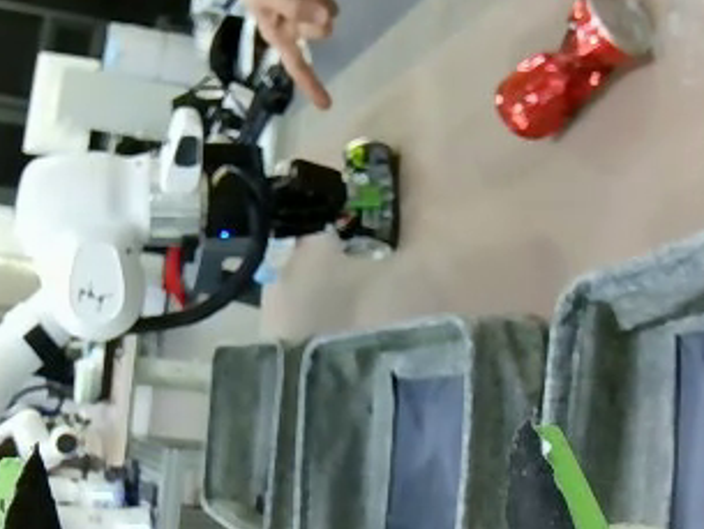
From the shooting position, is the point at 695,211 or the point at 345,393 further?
the point at 345,393

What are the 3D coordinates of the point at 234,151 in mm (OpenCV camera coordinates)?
(-113, -109, 805)

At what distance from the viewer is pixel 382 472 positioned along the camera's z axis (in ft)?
2.54

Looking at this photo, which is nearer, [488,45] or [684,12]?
[684,12]

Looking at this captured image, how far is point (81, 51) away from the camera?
212.03 inches

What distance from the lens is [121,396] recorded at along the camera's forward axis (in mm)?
2395

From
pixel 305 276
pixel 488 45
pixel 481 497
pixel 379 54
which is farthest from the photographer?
pixel 379 54

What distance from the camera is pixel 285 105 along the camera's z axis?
67.54 inches

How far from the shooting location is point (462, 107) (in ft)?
2.45

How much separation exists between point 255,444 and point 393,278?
0.39m

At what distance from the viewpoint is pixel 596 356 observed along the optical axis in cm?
47.0

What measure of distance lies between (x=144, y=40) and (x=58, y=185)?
3430 mm

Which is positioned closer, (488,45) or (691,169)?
(691,169)

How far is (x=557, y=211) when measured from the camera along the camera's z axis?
1.965 feet

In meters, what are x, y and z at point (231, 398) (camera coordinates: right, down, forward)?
(-0.157, 0.179, 1.104)

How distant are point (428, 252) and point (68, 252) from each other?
0.33 m

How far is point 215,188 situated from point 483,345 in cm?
34.1

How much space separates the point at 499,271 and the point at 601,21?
23.1 cm

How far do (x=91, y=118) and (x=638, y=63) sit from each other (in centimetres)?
371.8

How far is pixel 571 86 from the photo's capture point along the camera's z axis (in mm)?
547

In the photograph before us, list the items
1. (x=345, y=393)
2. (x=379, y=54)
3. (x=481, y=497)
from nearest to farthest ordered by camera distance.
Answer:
(x=481, y=497)
(x=345, y=393)
(x=379, y=54)

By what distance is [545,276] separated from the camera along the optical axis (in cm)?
60.0

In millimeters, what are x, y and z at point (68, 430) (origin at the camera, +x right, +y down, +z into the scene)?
(-800, 480, 2277)
